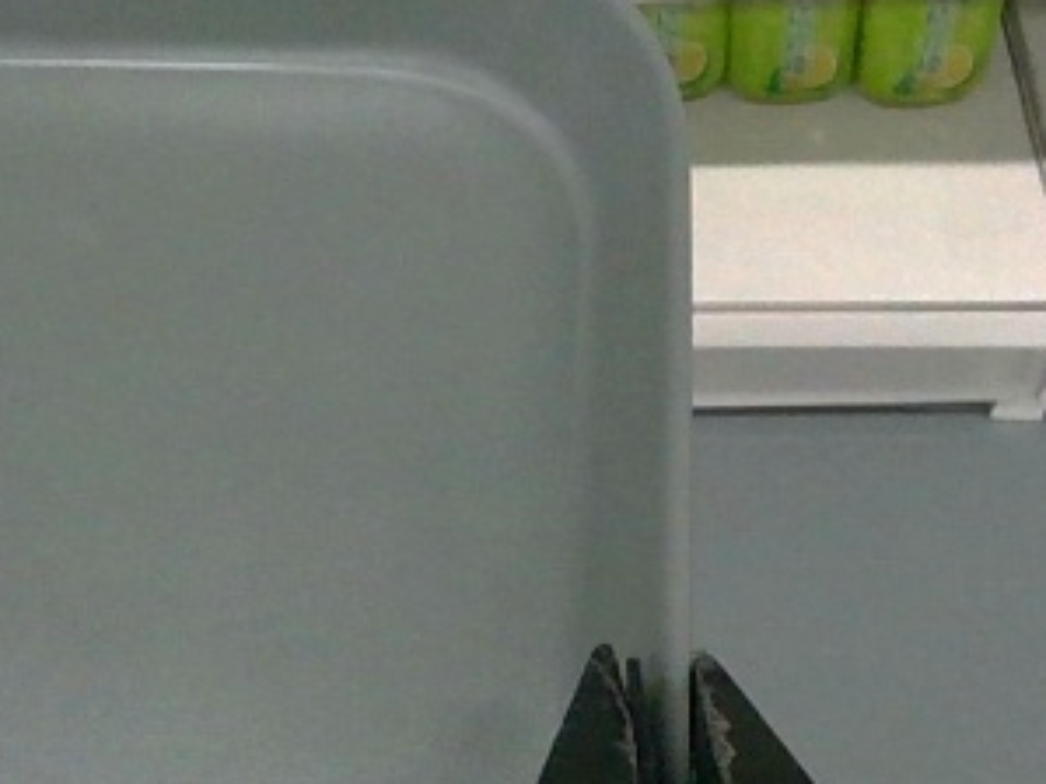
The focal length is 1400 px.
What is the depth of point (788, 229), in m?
1.036
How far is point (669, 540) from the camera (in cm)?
10.9
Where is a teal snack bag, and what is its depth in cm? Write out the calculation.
Pixel: (925, 43)
Endpoints: (862, 49), (991, 49)
Size in pixels = 991 - 862 = 129 px
True size: about 9.7 cm
Distance from the camera = focal length * true size / size in pixels = 1400 * 9.7 / 129 = 105.3 cm
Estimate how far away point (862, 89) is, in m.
1.103
